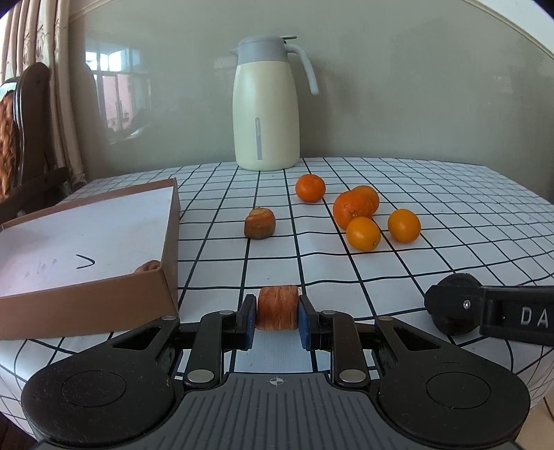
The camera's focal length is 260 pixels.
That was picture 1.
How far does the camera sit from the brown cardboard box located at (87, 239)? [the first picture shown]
26.7 centimetres
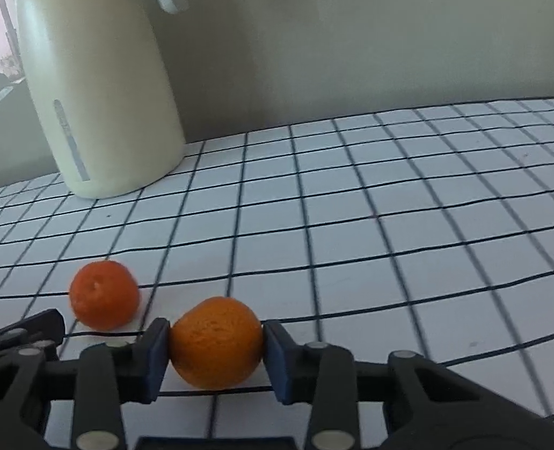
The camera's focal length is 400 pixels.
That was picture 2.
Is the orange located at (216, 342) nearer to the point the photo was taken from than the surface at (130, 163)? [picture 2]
yes
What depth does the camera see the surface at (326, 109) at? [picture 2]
44.7 centimetres
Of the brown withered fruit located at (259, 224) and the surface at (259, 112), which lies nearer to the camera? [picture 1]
the brown withered fruit located at (259, 224)
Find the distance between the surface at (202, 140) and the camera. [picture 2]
43.3 centimetres
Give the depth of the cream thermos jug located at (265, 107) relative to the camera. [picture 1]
42.5 centimetres
